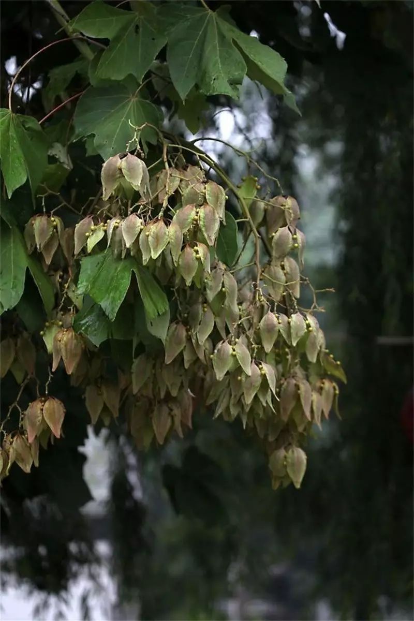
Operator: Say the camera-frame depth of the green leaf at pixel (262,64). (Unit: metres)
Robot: 2.017 metres
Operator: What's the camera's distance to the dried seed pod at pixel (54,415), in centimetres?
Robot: 194.1 centimetres
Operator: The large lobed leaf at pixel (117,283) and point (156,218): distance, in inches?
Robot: 4.2 inches
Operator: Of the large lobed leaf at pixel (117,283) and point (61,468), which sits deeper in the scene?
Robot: point (61,468)
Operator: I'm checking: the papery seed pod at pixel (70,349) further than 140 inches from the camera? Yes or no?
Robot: no
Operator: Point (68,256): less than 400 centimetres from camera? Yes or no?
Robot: yes
